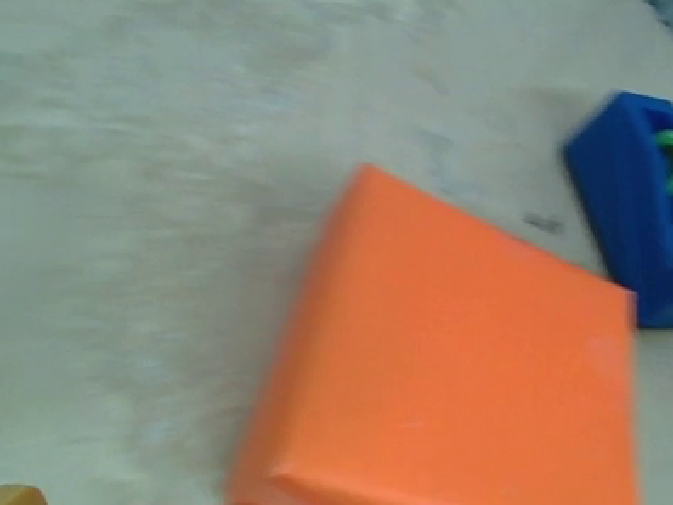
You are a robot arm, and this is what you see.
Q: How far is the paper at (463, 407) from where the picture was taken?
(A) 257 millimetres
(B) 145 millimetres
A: (A) 257 millimetres
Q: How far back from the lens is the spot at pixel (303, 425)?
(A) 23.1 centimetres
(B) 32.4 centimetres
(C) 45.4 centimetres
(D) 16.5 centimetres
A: (A) 23.1 centimetres
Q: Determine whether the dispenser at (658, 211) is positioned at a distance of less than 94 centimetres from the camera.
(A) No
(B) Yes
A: (B) Yes
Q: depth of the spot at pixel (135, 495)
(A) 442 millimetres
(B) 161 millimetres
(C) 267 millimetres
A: (C) 267 millimetres
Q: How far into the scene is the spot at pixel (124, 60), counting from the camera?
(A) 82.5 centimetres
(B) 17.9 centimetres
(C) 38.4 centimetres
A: (C) 38.4 centimetres
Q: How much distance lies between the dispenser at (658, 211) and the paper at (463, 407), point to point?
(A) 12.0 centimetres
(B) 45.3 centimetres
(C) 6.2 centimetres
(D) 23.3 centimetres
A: (D) 23.3 centimetres
